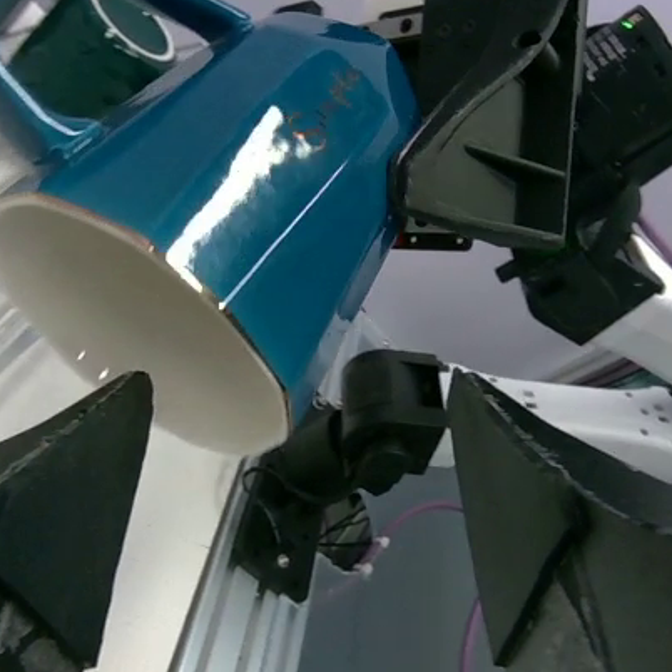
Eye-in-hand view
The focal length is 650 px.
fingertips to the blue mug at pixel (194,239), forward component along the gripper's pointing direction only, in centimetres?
2.0 cm
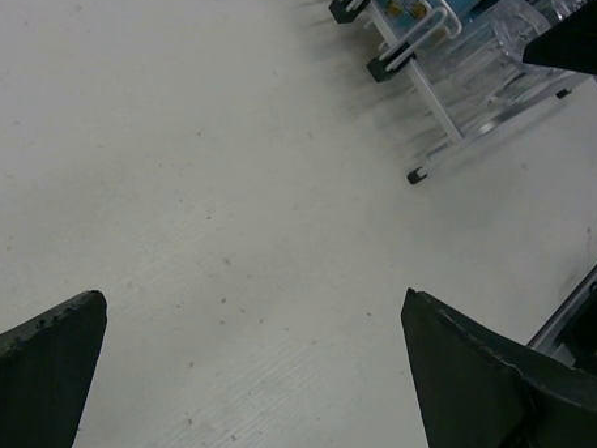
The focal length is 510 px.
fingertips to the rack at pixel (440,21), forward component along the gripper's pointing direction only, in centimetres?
30.2 cm
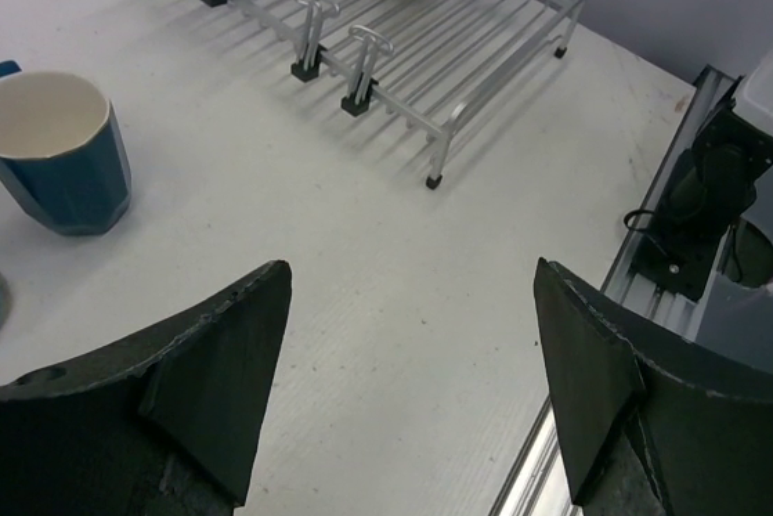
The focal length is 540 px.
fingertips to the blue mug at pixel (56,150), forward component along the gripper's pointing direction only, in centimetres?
17.4 cm
